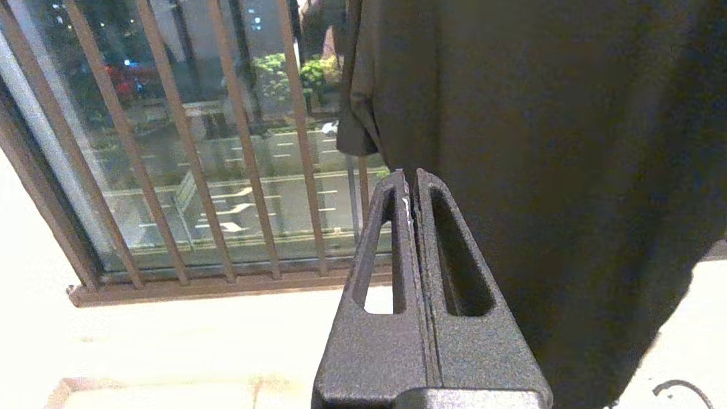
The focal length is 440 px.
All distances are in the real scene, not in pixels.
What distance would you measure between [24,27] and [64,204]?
17.06 inches

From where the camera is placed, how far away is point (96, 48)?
0.845 meters

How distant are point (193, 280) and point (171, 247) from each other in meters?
0.130

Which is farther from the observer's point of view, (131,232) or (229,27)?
(131,232)

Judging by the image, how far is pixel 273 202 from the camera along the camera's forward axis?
1.093 m

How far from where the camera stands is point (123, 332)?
116.6cm

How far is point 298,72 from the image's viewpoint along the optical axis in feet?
2.929

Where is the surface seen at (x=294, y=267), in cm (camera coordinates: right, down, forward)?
(-19.1, 17.3, 121.8)

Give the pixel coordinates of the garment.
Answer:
[544,157]

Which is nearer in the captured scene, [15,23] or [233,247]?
[15,23]

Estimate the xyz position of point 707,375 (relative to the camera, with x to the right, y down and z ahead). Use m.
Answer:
(0.980, 0.489, 1.224)

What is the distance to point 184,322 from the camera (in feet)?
3.850

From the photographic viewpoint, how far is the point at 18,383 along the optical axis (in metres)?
1.099

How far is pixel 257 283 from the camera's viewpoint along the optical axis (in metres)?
1.191

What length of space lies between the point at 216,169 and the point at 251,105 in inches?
7.54

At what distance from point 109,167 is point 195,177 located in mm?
197

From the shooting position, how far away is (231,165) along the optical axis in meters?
1.021
